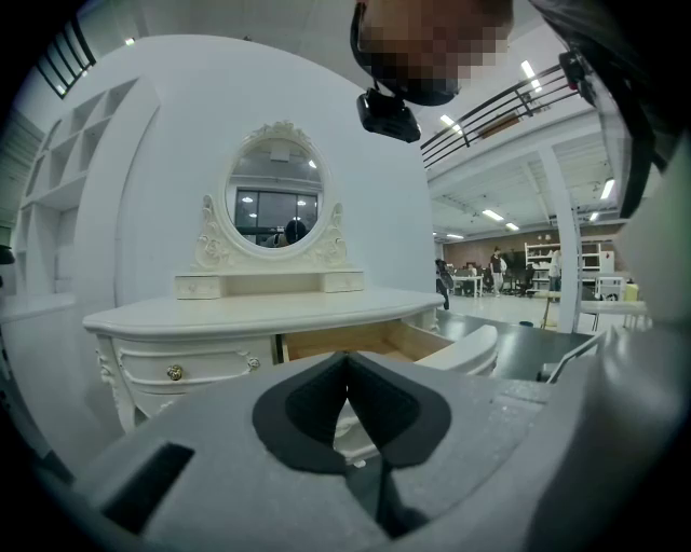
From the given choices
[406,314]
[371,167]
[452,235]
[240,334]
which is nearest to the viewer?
[240,334]

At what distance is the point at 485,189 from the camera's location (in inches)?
113.47

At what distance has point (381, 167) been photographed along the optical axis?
90.3 cm

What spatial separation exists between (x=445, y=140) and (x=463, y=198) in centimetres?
161.8

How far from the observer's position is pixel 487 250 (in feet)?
15.575

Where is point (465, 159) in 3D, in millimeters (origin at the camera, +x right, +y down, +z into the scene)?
(2103, -2031, 2159)

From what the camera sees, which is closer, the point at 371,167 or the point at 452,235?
the point at 371,167

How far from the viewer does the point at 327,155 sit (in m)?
0.752

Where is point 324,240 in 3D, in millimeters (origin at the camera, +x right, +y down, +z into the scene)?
(-104, -146, 725)

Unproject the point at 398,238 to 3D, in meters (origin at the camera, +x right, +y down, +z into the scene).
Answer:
(0.308, -0.205, 0.939)

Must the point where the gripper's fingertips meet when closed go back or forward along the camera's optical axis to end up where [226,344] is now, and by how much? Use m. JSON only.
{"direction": "forward", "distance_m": 0.141}

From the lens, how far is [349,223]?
79.8cm

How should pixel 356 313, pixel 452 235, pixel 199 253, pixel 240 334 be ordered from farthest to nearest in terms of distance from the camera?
pixel 452 235, pixel 199 253, pixel 356 313, pixel 240 334

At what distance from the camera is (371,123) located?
158mm

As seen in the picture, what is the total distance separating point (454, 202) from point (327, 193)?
4487 mm

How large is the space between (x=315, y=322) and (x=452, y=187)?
12.861ft

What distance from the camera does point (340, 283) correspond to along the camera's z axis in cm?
63.5

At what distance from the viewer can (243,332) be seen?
0.257 m

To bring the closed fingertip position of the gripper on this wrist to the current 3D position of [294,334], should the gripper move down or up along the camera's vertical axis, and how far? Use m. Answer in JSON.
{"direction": "down", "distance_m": 0.092}

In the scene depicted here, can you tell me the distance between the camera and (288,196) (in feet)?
2.314

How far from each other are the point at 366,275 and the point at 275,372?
0.766m

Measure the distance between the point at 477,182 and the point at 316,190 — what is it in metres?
3.670

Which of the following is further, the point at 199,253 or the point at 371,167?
the point at 371,167

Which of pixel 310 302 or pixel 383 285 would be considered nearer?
pixel 310 302

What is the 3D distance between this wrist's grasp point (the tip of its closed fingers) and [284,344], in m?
0.240

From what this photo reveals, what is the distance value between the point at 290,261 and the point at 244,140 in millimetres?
635

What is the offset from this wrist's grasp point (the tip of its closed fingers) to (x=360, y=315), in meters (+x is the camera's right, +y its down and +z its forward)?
(0.018, 0.035, 0.222)
